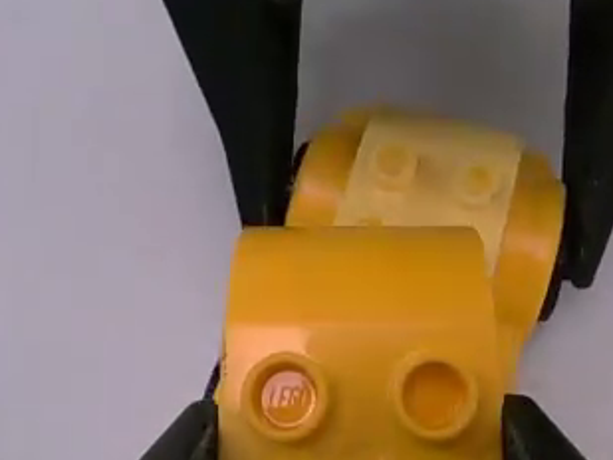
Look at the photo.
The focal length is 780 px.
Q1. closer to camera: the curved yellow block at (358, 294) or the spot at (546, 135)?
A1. the curved yellow block at (358, 294)

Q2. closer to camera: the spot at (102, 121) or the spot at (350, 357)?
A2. the spot at (350, 357)

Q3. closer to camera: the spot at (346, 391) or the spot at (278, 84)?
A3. the spot at (346, 391)

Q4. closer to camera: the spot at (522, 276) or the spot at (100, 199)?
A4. the spot at (522, 276)

